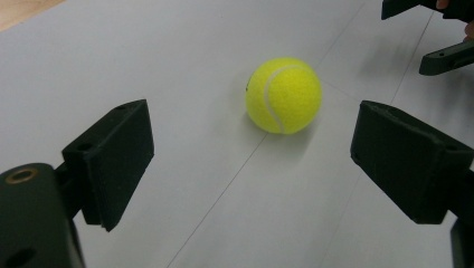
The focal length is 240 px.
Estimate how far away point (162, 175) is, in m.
0.198
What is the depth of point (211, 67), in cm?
26.6
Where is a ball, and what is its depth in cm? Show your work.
Location: (283, 95)
Endpoints: (245, 96), (321, 96)
Apparent size = 321 - 245 = 76 px
True size ≈ 6.2 cm
Depth = focal length * true size / apparent size = 240 * 6.2 / 76 = 19.6 cm
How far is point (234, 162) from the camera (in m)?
0.212
